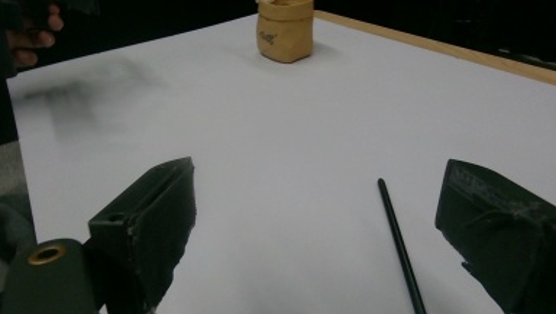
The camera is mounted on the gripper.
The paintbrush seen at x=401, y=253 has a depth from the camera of 19.3 centimetres.
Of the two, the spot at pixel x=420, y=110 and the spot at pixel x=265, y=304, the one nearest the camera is the spot at pixel x=265, y=304.
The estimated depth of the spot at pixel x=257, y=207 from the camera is 23.6 centimetres.
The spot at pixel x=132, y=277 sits 6.5 centimetres from the camera.
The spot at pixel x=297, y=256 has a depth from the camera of 20.0 centimetres.
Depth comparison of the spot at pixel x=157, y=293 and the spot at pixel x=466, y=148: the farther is the spot at pixel x=466, y=148.
